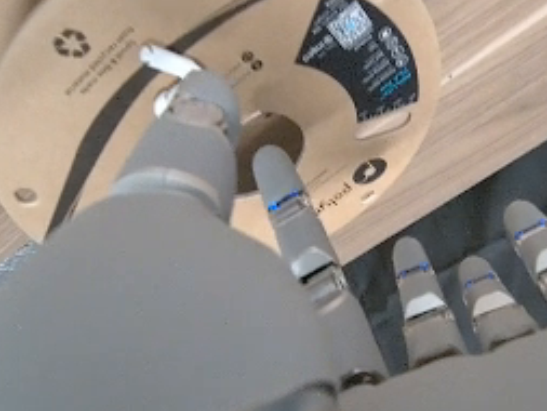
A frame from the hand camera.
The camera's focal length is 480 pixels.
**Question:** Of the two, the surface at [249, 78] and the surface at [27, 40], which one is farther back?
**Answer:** The surface at [249, 78]

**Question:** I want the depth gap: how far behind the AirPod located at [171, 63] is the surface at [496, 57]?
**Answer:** 14.7 centimetres

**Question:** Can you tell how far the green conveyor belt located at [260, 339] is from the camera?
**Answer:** This photo doesn't show any green conveyor belt.

